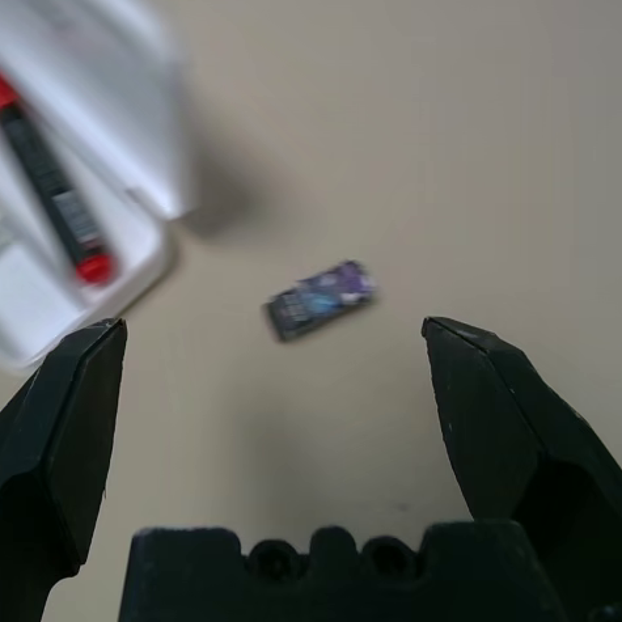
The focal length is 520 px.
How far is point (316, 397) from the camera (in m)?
0.202
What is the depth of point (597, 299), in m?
0.205
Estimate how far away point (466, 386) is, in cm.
10.0
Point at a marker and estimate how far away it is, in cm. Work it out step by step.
Location: (73, 223)
Edges: (29, 181), (58, 165)
Size in pixels = sqrt((58 - 29)^2 + (181 - 165)^2) = 33 px
Actual size: about 1.4 cm
Depth = focal length * actual size / size in pixels = 520 * 1.4 / 33 = 22.1 cm
